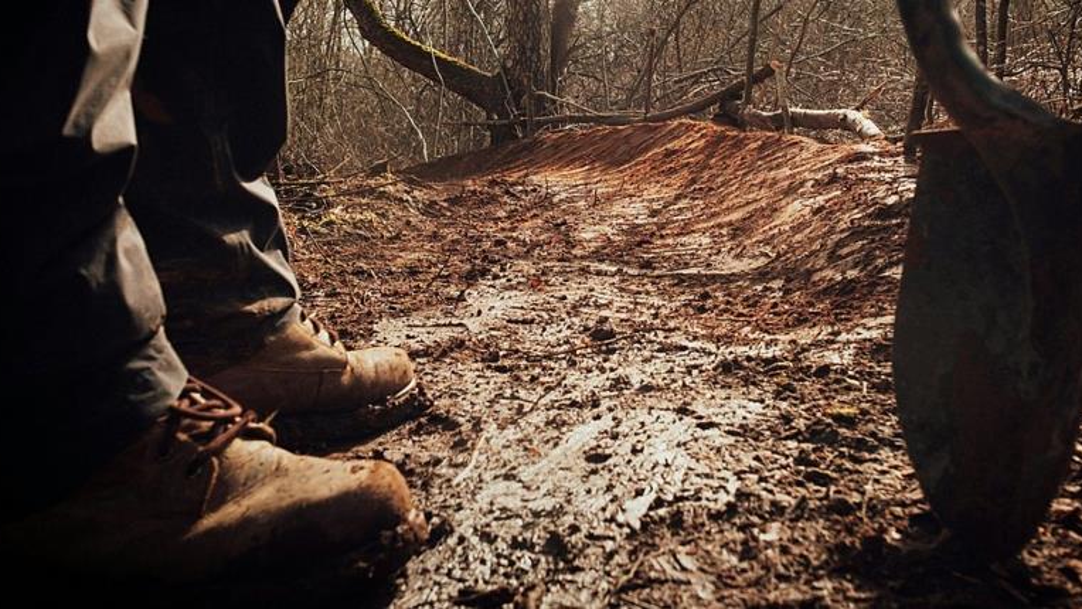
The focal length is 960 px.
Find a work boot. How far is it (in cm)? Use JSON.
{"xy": [217, 504], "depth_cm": 62.4}
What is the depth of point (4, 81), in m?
0.512
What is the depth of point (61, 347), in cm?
54.3
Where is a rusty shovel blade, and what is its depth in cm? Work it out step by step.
Pixel: (1007, 315)
Endpoints: (965, 553), (1045, 123)
Apparent size = √((1045 - 965)² + (553 - 123)²) = 437 px
Actual size ≈ 26.3 cm
Distance = focal length × actual size / apparent size = 960 × 26.3 / 437 = 57.8 cm
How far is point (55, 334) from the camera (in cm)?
54.2
